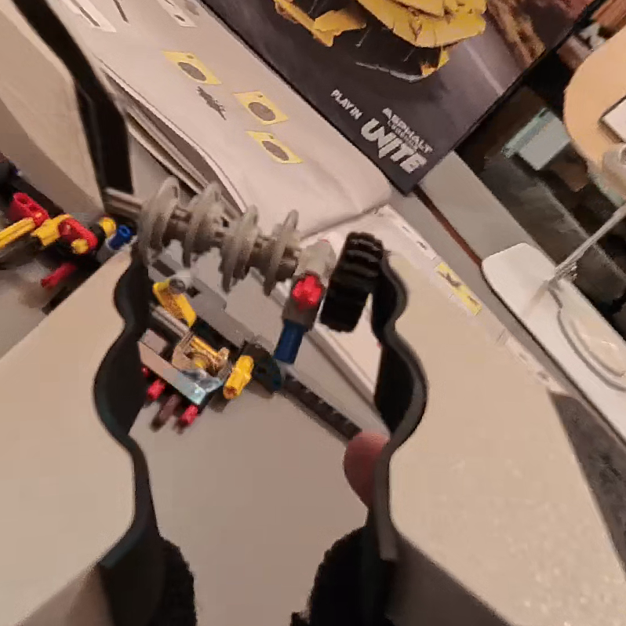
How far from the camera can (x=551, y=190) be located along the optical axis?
390.2cm

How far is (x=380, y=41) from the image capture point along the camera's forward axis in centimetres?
49.1

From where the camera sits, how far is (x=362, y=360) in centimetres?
33.5

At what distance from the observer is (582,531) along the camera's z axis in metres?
0.074

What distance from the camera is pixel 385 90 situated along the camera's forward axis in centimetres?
50.3

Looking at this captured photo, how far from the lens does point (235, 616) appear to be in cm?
20.4

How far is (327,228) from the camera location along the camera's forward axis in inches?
15.83
